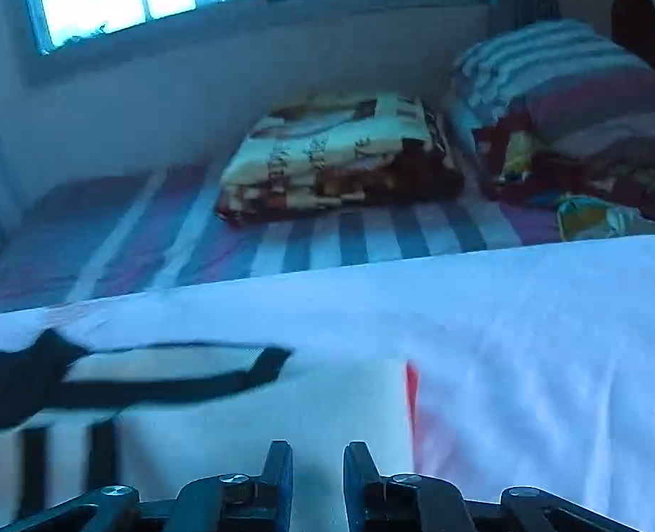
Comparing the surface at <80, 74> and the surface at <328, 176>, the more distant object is the surface at <80, 74>.
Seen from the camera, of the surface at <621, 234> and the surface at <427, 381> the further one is the surface at <621, 234>.
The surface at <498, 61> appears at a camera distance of 1.22 metres.
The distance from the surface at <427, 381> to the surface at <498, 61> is 1.21 metres.
